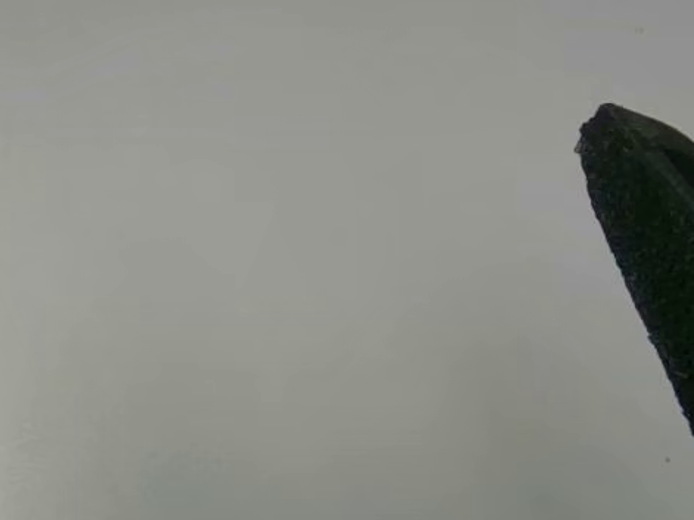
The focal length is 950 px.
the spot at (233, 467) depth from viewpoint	24 centimeters
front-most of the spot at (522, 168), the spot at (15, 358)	the spot at (15, 358)
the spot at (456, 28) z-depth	39 centimeters
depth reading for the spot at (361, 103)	35 centimeters
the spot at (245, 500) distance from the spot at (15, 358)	7 centimeters
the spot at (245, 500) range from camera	24 centimeters
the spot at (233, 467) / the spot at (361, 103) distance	16 centimeters
